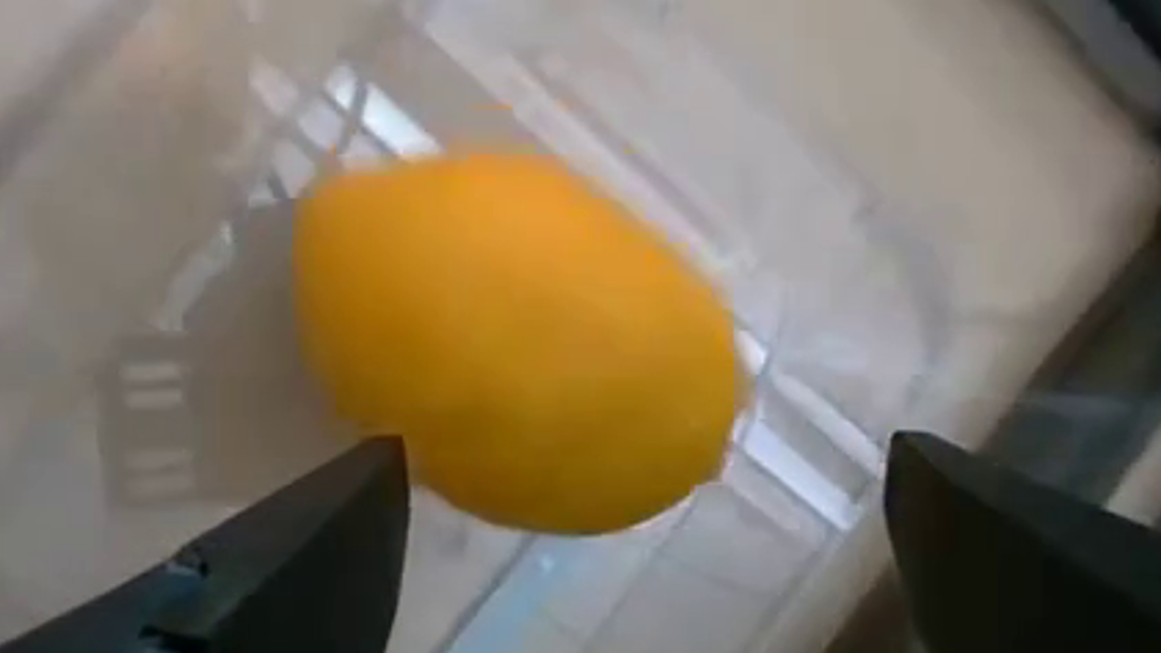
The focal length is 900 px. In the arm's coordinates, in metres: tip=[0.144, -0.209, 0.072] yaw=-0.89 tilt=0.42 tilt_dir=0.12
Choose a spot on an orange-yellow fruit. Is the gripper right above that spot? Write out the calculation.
Orange-yellow fruit: pixel (514, 343)
Spot straight below the gripper: (594, 469)
Gap right in the image ≈ -0.012 m
Gap up in the image ≈ 0.019 m
Image right, in the arm's axes = (cos(yaw), sin(yaw)) = (cos(-0.89), sin(-0.89)) = (0.629, -0.777)
Image up, in the arm's axes = (-sin(yaw), cos(yaw)) = (0.777, 0.629)
Move = gap right × image right + gap up × image up = -0.012 × (0.629, -0.777) + 0.019 × (0.777, 0.629) = (0.007, 0.021) m
New position = tip + move = (0.144, -0.209) + (0.007, 0.021) = (0.151, -0.188) m
Distance to move = √(0.007² + 0.021²) = 0.022 m
Lined up (within 0.02 m)? 0.022 ≥ 0.02, so no
